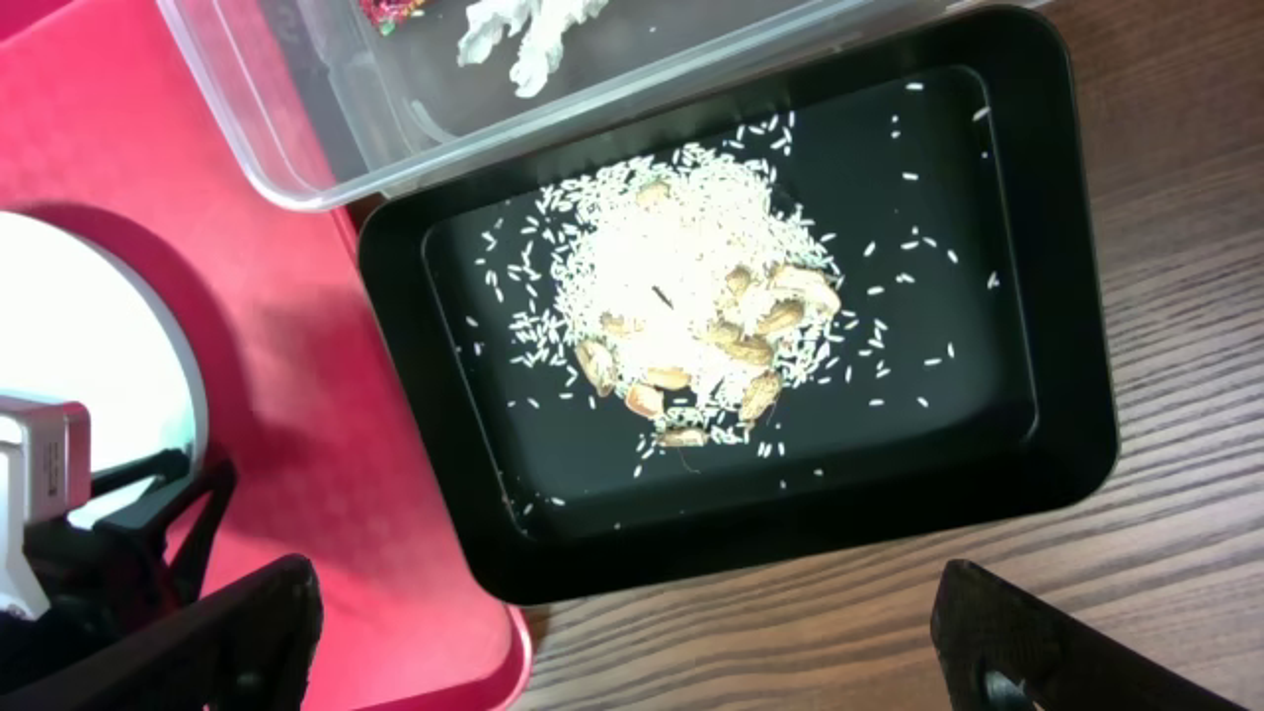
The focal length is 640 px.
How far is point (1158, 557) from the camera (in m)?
0.28
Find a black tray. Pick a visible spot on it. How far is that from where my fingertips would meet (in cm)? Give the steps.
Where the fingertips would meet: pixel (624, 589), depth ≈ 9.5 cm
Black tray: pixel (1002, 453), depth ≈ 27.9 cm
Ahead = object depth - fingertip depth = 27.9 - 9.5 = 18.4 cm
Right of the fingertips ≈ 16.5 cm
Down from the fingertips ≈ 0.9 cm
Total distance = √(ahead² + right² + down²) = √(18.4² + 16.5² + 0.9²) = 24.7 cm
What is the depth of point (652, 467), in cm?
30.3
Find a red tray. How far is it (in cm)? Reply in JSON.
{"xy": [121, 168], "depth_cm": 30.3}
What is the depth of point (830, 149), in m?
0.26
